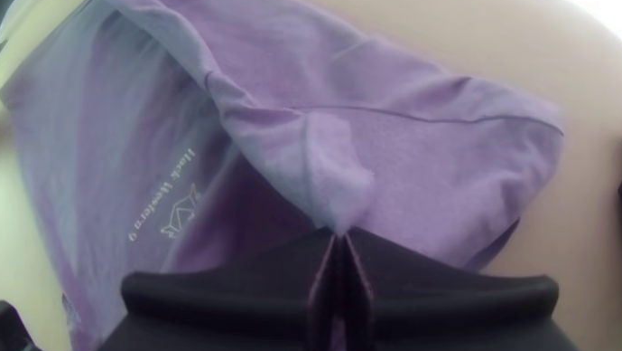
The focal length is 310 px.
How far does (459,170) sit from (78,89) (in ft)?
1.209

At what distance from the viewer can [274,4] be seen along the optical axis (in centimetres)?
23.2

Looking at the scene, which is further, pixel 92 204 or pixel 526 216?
pixel 92 204

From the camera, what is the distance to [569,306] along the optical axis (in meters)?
0.145

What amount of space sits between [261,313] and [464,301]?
2.8 cm

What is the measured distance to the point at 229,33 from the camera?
231 millimetres

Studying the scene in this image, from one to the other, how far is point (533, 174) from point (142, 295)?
0.649ft

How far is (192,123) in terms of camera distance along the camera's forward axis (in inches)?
8.66

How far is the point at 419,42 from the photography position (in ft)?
0.726

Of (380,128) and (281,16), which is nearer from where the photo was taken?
(380,128)

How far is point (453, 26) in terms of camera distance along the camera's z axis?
222 millimetres

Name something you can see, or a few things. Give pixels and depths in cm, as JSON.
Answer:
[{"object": "t-shirt", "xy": [422, 159], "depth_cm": 17.4}]

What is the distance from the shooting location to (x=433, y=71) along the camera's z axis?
197 millimetres

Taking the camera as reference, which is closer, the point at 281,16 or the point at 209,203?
the point at 209,203

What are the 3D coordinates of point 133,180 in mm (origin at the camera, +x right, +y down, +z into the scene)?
(-141, 6, 217)

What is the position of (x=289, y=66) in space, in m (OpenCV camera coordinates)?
(-0.016, -0.077, 0.211)

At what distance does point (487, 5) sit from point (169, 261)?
342 millimetres

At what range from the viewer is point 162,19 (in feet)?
0.698
